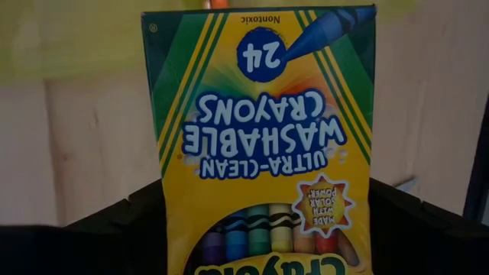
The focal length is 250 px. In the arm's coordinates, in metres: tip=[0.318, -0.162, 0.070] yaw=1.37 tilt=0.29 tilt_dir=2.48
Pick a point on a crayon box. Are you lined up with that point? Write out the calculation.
Crayon box: pixel (260, 145)
Where the gripper would land: (269, 182)
Gap right in the picture ≈ -0.008 m
Gap up in the picture ≈ 0.020 m
Picture right, in the arm's axes = (cos(yaw), sin(yaw)) = (cos(1.37), sin(1.37)) = (0.199, 0.980)
Picture up, in the arm's axes = (-sin(yaw), cos(yaw)) = (-0.980, 0.199)
Move = gap right × picture right + gap up × picture up = -0.008 × (0.199, 0.980) + 0.020 × (-0.980, 0.199) = (-0.021, -0.004) m
New position = tip + move = (0.318, -0.162) + (-0.021, -0.004) = (0.297, -0.166) m
Length of the move = √((-0.021)² + (-0.004)²) = 0.021 m
Lined up (within 0.02 m)? 0.021 ≥ 0.02, so no
